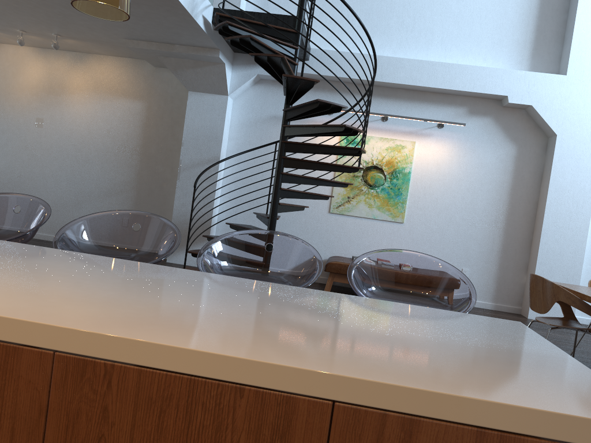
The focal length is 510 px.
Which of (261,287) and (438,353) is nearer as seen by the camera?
(438,353)

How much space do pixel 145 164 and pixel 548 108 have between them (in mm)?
5869

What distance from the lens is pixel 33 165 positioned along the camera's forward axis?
26.6 feet

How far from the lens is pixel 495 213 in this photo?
736 cm

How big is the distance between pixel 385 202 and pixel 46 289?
6529 mm

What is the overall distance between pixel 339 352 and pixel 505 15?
24.7 ft

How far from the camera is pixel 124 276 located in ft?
5.30

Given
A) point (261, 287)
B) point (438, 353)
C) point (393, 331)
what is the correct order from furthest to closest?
point (261, 287) → point (393, 331) → point (438, 353)

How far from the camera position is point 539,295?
13.9ft

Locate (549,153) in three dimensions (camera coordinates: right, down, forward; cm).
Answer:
(354, -94, 712)

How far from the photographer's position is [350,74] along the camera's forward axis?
7.23m

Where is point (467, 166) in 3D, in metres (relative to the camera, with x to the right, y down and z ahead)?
(2.48, -0.79, 7.38)

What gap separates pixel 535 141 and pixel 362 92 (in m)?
2.56

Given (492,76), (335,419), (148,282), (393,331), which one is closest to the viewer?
(335,419)

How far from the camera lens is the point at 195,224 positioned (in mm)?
7535

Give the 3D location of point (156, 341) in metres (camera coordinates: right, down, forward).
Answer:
(-0.27, 0.23, 1.00)

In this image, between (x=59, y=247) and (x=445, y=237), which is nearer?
(x=59, y=247)

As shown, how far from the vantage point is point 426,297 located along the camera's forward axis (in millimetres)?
2262

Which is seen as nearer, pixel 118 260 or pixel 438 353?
pixel 438 353

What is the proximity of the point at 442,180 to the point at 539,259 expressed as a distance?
169 cm

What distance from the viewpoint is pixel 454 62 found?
7.37 m

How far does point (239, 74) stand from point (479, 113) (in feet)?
11.5

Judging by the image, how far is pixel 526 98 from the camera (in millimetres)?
6983
